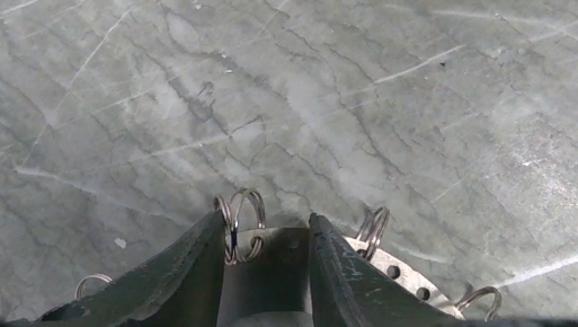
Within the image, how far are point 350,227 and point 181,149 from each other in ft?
0.207

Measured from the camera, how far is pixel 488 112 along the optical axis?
16.0cm

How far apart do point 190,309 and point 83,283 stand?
9.5 centimetres

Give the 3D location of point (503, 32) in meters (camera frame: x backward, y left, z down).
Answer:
(-0.162, -0.072, -0.044)

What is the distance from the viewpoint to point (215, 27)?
0.557 feet

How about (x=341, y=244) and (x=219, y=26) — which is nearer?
(x=341, y=244)

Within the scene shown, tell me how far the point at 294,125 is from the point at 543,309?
3.92 inches

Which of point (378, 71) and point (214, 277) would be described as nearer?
point (214, 277)

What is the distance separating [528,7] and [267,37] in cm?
8.9

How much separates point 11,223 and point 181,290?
11.5 centimetres

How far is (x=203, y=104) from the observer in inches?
6.61

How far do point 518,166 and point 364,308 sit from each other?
0.349 feet

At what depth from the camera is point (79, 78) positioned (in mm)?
172

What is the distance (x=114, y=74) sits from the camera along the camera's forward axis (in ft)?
0.562

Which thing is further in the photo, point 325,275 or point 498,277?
point 498,277

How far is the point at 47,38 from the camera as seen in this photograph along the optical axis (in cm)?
17.5

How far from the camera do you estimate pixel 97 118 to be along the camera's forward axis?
0.560 feet

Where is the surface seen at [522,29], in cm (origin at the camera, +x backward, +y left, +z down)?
(-16.2, -7.8, -4.5)

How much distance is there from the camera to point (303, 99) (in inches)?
6.51

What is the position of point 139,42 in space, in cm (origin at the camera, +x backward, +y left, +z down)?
(-17.2, 5.3, -4.3)

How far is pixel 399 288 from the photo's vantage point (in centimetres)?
8.7
